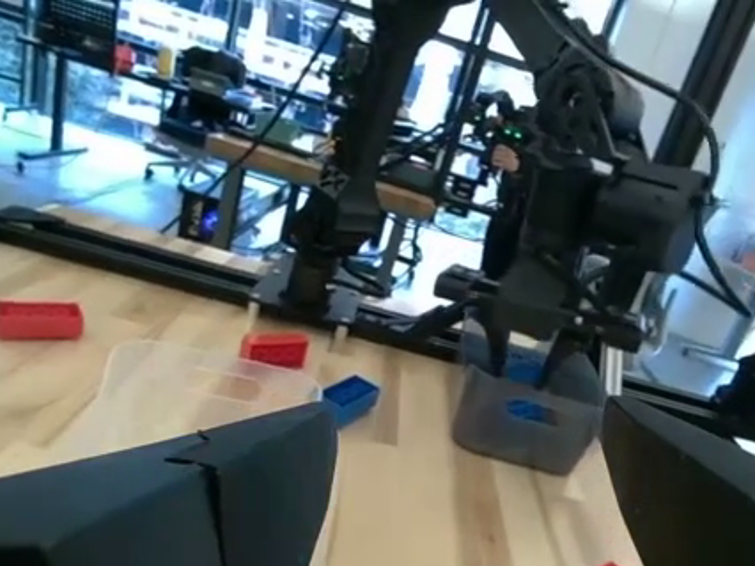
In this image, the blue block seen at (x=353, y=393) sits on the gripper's left.
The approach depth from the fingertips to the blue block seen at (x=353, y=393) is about 39 centimeters.
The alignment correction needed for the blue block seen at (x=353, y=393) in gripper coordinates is 7 centimeters left and 19 centimeters down.
